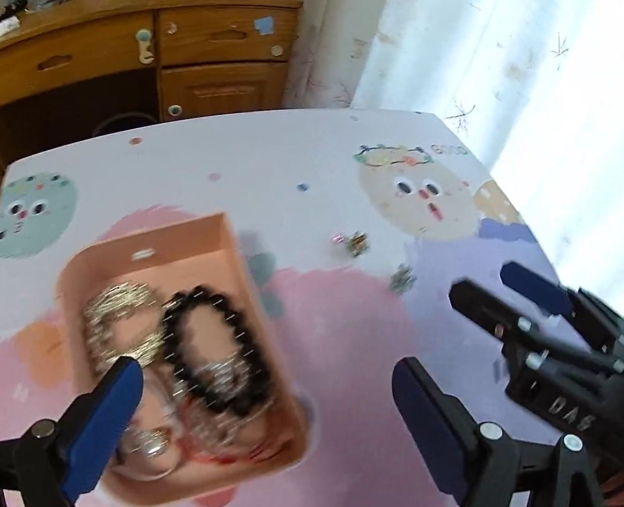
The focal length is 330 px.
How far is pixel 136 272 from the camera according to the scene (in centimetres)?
23.7

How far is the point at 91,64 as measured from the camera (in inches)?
21.08

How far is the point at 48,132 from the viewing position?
0.672 m

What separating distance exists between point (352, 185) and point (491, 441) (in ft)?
1.051

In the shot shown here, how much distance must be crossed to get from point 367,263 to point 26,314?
0.306m

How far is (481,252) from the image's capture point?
14.12 inches

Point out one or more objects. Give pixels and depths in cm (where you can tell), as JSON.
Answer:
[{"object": "cartoon-print table", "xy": [320, 166], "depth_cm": 36.5}, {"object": "black bead bracelet", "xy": [212, 353]}, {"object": "peach jewelry box", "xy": [228, 251]}]

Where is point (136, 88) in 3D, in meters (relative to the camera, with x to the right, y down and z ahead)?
(-0.415, -0.420, 0.659)

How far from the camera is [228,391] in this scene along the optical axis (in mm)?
190

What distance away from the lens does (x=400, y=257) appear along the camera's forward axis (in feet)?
1.046

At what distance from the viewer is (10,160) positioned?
62.0 centimetres

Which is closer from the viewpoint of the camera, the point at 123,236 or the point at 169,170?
the point at 123,236

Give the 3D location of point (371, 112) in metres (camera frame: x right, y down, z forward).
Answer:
(0.096, -0.215, 0.472)

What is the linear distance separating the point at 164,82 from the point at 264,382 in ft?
2.519

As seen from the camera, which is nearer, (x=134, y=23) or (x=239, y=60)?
(x=134, y=23)

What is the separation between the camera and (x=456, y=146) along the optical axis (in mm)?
487

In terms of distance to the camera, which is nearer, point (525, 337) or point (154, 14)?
point (525, 337)

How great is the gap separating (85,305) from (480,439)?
0.820ft
